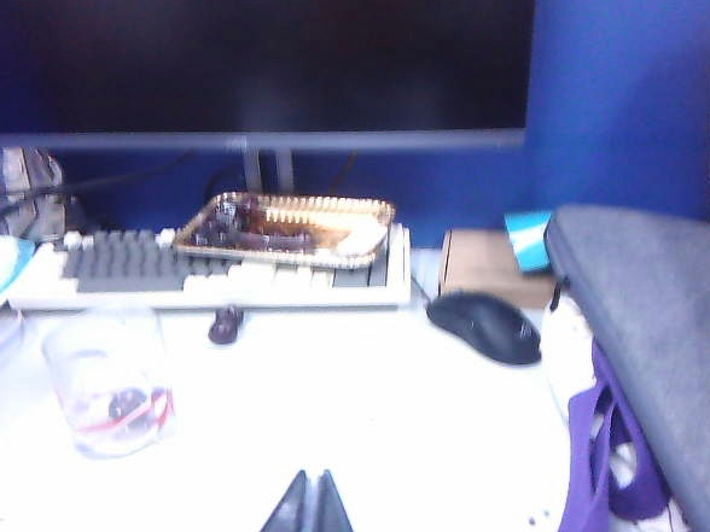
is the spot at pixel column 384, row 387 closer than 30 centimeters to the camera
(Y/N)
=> N
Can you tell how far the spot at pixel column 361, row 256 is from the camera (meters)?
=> 0.577 meters.
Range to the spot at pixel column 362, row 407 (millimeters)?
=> It's 441 millimeters away.
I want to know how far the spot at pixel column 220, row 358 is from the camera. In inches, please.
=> About 20.5 inches from the camera.
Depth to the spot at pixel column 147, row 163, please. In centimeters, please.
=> 75.6 centimeters, roughly.
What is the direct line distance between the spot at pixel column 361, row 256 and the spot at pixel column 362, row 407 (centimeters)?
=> That's roughly 18.4 centimeters.
